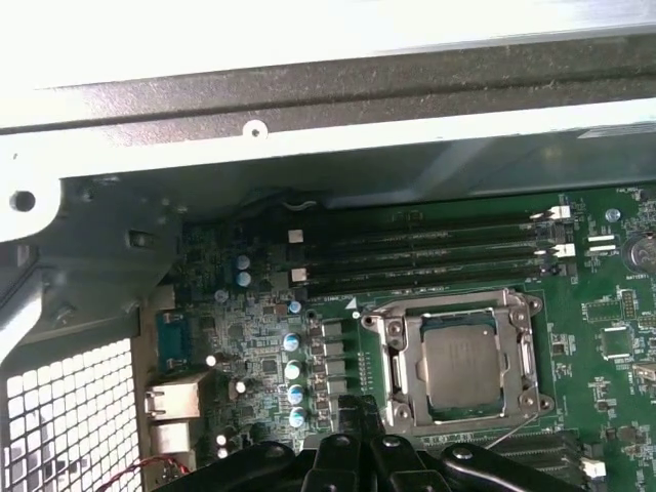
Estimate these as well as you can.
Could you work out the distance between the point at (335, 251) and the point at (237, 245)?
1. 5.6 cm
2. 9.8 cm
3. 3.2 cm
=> 1
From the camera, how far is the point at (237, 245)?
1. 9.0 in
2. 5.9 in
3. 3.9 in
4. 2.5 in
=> 1
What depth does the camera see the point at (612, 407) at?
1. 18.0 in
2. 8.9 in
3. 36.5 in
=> 2
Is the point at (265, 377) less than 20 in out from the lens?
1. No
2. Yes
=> 2
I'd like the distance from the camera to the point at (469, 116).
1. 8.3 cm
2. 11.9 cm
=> 1
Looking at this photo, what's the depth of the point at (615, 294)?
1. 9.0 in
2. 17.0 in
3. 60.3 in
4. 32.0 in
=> 1
